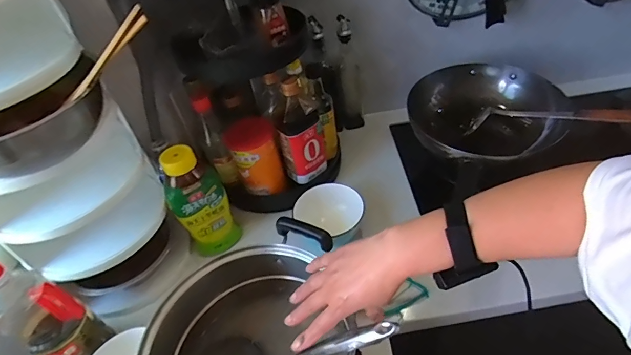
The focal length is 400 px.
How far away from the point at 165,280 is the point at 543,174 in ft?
2.280

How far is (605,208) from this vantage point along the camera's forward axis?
1.015 ft

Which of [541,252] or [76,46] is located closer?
[541,252]

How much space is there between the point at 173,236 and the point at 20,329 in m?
0.271

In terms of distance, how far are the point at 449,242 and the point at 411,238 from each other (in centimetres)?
3.8

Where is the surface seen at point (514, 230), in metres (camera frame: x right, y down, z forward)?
(0.193, 0.051, 0.366)

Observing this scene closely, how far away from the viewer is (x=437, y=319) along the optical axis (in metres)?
0.672

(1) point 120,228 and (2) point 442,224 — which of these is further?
(1) point 120,228

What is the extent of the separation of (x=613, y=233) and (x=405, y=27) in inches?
30.73

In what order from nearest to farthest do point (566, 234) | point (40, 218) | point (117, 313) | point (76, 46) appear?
point (566, 234), point (76, 46), point (40, 218), point (117, 313)

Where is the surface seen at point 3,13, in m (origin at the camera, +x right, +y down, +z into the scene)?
(-0.373, -0.199, 0.516)

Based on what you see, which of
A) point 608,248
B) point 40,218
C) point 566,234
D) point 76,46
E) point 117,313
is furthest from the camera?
point 117,313

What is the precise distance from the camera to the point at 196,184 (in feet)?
2.296

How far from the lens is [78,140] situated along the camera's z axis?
562 mm

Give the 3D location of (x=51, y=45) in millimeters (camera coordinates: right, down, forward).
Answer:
(-337, -171, 547)

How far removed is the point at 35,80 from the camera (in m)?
0.533

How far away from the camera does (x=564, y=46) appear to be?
1.015 meters

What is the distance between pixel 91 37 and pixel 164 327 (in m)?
0.452

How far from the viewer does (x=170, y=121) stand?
2.548 ft

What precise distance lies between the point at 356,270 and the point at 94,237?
1.696 feet

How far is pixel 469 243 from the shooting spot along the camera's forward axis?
383 mm

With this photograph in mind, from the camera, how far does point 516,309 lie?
0.640 metres

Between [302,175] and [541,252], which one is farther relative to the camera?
[302,175]
